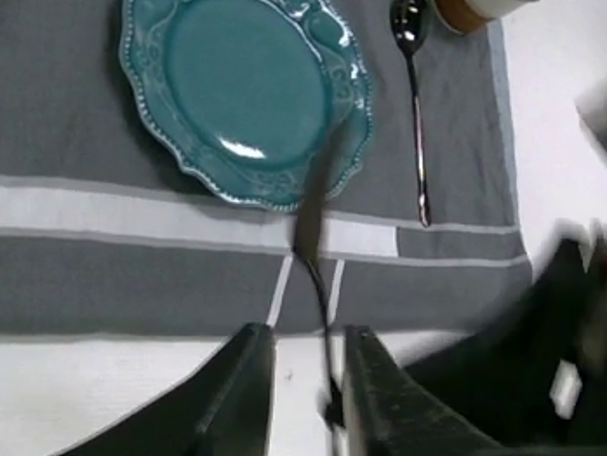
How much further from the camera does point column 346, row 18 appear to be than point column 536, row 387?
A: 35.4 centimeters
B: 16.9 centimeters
A
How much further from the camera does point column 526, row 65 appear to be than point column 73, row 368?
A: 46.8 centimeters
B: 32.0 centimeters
B
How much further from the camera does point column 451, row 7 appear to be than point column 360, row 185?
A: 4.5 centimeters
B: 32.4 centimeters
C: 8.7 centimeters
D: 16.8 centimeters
C
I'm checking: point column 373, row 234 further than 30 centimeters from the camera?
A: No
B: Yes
B
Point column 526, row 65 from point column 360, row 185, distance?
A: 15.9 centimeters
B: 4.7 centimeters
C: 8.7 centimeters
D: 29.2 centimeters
D
